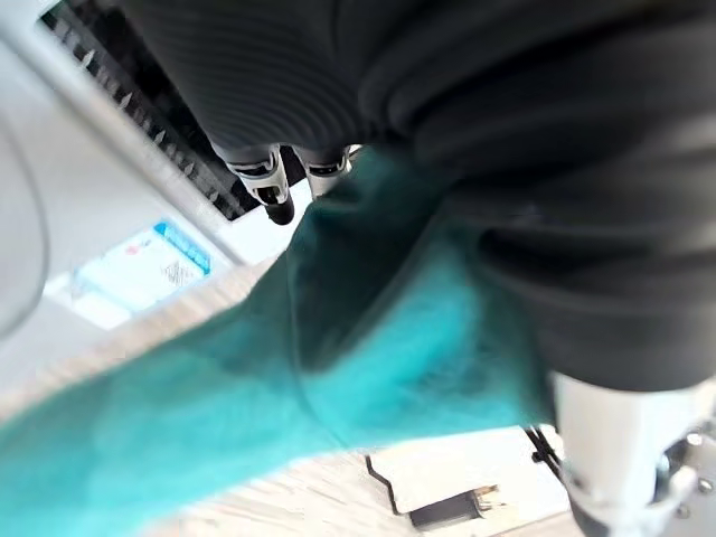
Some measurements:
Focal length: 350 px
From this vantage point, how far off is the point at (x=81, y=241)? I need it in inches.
11.5in
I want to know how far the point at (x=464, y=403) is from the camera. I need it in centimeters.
11.7cm
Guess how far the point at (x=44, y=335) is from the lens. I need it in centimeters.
35.6cm
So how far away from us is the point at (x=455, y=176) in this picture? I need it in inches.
2.8in
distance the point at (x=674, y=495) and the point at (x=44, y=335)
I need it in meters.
0.502m
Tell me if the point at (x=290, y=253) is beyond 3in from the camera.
yes
